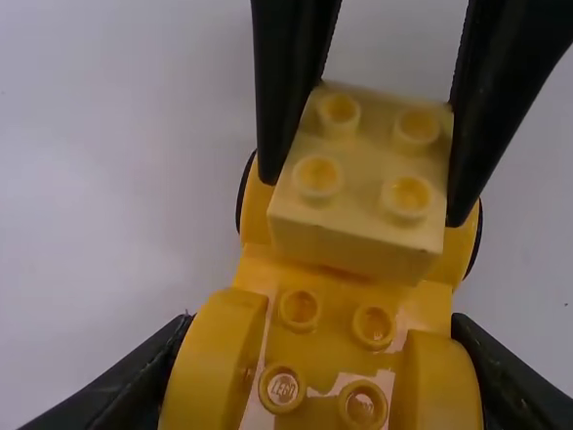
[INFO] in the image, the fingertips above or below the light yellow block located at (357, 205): below
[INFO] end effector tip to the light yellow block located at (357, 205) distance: 4 cm
